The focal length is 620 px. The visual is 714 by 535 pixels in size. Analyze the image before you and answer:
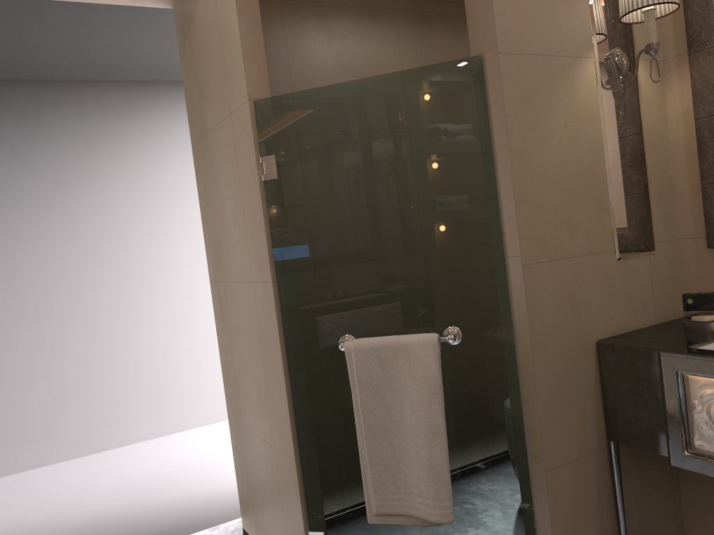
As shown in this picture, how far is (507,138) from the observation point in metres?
1.85

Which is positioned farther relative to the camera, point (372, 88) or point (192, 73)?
point (372, 88)

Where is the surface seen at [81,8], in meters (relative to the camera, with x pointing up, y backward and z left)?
(1.35, -3.22, 1.43)

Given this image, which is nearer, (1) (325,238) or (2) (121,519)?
(2) (121,519)

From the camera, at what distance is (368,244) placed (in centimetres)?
540

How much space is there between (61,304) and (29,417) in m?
0.79

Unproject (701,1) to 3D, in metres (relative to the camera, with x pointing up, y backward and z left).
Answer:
(0.87, -2.03, -1.13)

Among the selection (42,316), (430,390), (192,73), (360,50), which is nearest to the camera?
(430,390)

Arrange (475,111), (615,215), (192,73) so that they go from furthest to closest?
(475,111)
(192,73)
(615,215)

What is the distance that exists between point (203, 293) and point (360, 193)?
1635 millimetres

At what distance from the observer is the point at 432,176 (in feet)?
17.6

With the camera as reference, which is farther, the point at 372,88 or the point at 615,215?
the point at 372,88

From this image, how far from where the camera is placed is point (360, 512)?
16.2 feet

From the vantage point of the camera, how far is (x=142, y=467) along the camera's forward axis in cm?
396

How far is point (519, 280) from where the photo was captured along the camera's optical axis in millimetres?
1886

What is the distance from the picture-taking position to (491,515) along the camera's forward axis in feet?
14.6

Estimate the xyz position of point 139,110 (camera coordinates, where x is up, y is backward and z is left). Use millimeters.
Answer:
(1169, -4597, 1620)

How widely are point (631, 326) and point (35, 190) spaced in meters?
3.88

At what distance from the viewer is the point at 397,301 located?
5266 millimetres

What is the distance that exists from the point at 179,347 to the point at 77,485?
1.23 metres

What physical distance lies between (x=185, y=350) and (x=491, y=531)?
260 cm

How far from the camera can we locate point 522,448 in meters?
4.10

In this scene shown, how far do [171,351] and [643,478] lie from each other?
349 cm
